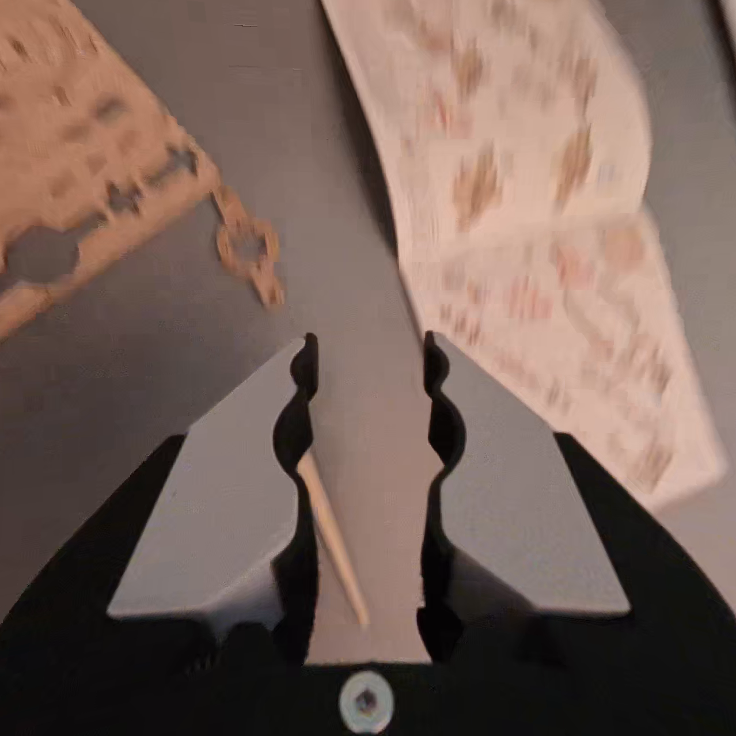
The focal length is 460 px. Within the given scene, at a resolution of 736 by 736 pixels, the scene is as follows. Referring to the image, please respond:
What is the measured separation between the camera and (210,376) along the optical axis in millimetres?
190

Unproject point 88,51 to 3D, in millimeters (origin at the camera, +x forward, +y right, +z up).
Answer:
(190, -111, 126)

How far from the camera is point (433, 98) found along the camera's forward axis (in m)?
0.210

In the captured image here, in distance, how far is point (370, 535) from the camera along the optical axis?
19.8cm

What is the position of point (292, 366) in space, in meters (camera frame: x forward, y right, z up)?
(0.118, -0.019, 0.000)

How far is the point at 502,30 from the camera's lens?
228mm

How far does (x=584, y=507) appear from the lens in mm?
77

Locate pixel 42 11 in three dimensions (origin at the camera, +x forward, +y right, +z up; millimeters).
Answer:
(187, -127, 139)

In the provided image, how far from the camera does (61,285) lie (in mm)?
179

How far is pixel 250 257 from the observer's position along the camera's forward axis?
0.199 meters

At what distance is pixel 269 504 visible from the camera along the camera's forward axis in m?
0.078

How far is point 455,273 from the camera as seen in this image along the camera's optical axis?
8.57 inches

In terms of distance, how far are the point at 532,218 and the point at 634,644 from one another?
0.205 m

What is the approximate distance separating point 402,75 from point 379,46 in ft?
0.057
